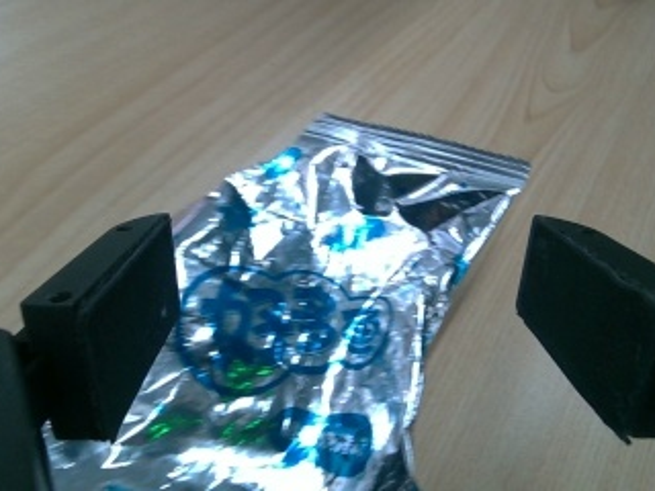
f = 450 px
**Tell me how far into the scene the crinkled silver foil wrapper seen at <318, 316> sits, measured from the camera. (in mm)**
143 mm

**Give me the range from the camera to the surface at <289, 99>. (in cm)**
19 cm

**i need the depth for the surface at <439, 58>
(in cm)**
22 cm

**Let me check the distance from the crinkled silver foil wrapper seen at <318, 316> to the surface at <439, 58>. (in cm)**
15 cm

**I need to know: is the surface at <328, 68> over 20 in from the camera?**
no

